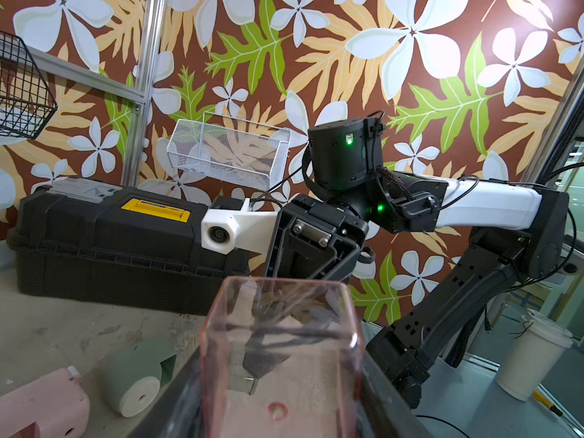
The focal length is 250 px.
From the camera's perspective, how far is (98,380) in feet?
1.132

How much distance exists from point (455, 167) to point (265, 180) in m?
0.470

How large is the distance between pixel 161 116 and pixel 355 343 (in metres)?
0.820

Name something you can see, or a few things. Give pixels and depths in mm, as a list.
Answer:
- sharpener (33, 410): 246 mm

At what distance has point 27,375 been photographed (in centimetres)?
31.9

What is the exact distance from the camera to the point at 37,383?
269 millimetres

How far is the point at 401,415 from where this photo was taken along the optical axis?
0.063 metres

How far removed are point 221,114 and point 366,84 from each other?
389mm

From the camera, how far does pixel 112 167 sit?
2.241ft

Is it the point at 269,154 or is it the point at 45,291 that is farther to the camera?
the point at 269,154

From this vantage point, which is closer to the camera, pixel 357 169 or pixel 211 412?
pixel 211 412

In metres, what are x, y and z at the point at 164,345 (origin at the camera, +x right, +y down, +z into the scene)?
(-0.195, 0.179, 0.366)

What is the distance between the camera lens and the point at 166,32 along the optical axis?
0.661m

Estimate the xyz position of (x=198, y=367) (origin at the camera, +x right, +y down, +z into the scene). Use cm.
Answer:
(-2.9, 4.3, 7.6)

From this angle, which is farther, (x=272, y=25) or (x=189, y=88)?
(x=189, y=88)

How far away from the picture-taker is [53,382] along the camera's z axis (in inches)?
10.85

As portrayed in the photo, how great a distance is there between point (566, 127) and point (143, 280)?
93.7 centimetres

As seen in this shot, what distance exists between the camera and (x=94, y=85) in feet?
1.739
